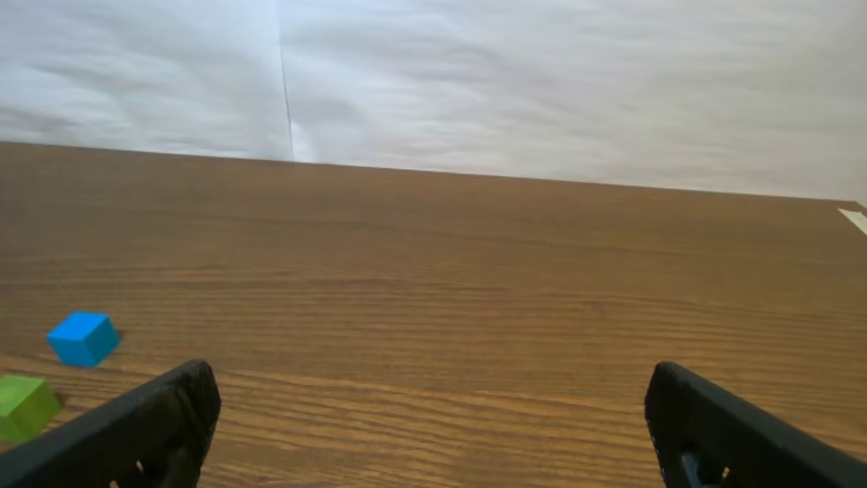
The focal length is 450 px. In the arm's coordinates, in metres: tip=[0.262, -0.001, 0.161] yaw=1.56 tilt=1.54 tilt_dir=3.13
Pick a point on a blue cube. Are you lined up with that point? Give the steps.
Blue cube: at (81, 338)
Spot straight below the gripper: below the image
Error right in the image ≈ -0.238 m
Error up in the image ≈ 0.154 m
Image right, in the arm's axes = (cos(yaw), sin(yaw)) = (cos(1.56), sin(1.56)) = (0.011, 1.000)
Image up, in the arm's axes = (-sin(yaw), cos(yaw)) = (-1.000, 0.011)
Move = error right * image right + error up * image up = -0.238 * (0.011, 1.000) + 0.154 * (-1.000, 0.011) = (-0.157, -0.236) m
Target = tip + move = (0.262, -0.001) + (-0.157, -0.236) = (0.105, -0.237) m
Distance to move = sqrt((-0.157)^2 + (-0.236)^2) = 0.283 m
Lined up (within 0.02 m)? 0.283 >= 0.02, so no
